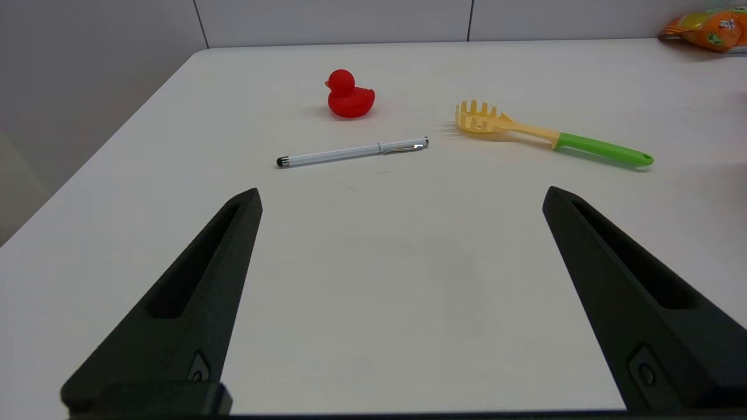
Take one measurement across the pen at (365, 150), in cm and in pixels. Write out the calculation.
Actual size ≈ 14.0 cm
Edges: (277, 163), (428, 142)
Apparent size = √((428 − 277)² + (163 − 142)²) = 152 px
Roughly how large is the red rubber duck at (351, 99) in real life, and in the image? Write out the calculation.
Actual size ≈ 5.2 cm
Edges: (327, 81), (367, 112)
Apparent size = √((367 − 327)² + (112 − 81)²) = 51 px
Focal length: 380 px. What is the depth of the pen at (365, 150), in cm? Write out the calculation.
Depth = focal length × actual size ÷ apparent size = 380 × 14.0 ÷ 152 = 35.0 cm
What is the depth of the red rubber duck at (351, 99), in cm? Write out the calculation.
Depth = focal length × actual size ÷ apparent size = 380 × 5.2 ÷ 51 = 38.7 cm
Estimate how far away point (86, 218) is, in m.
0.29
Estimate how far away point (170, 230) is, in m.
0.28
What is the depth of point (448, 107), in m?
0.42
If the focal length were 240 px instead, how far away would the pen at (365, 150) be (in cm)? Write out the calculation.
Depth = focal length × actual size ÷ apparent size = 240 × 14.0 ÷ 152 = 22.1 cm
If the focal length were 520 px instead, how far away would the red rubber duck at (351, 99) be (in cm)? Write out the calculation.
Depth = focal length × actual size ÷ apparent size = 520 × 5.2 ÷ 51 = 53.0 cm
